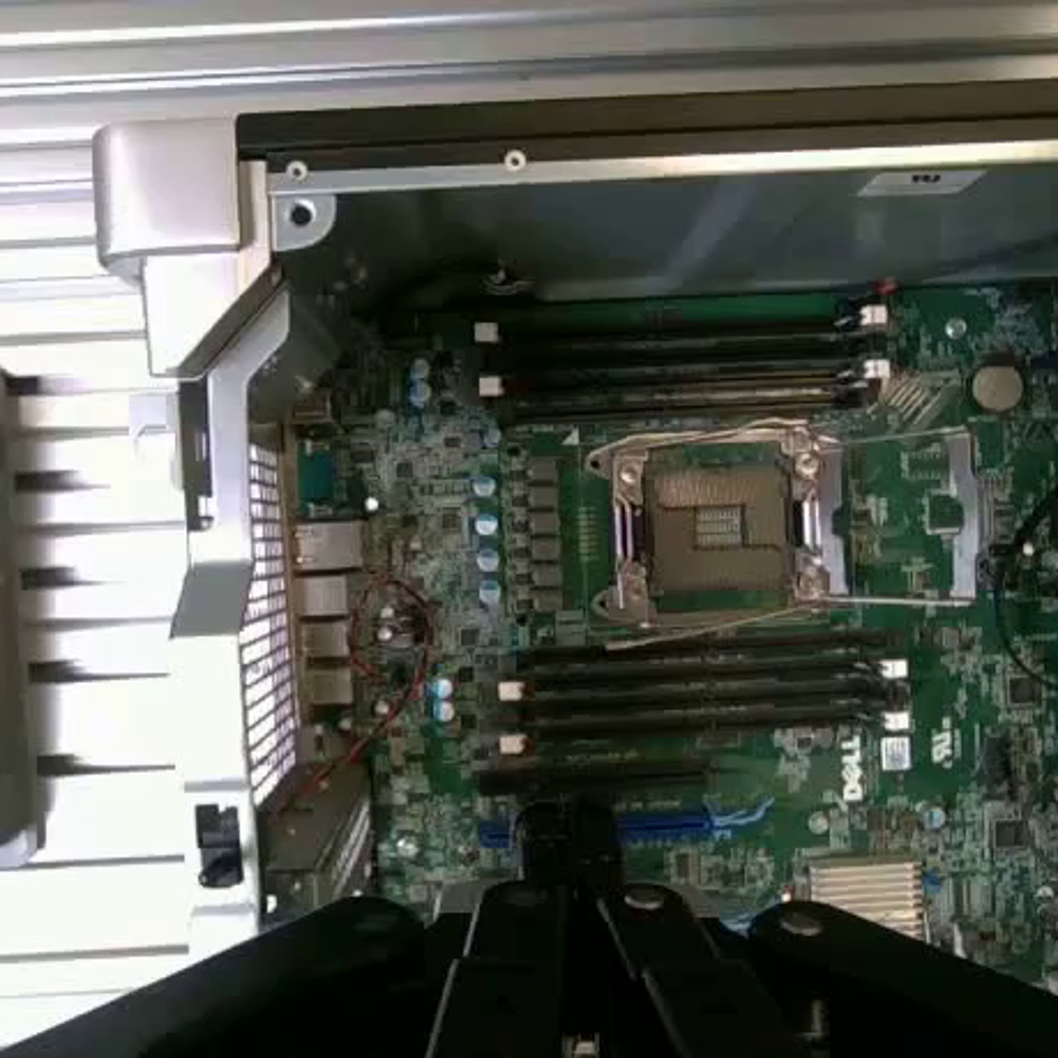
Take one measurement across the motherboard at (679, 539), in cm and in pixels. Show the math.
Physical span: about 23.2 cm
Edge pixels: (673, 300), (690, 883)
Span in pixels = sqrt((690 - 673)^2 + (883 - 300)^2) = 583 px
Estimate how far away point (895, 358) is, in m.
0.357
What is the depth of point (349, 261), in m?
0.282
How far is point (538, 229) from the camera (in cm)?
27.4
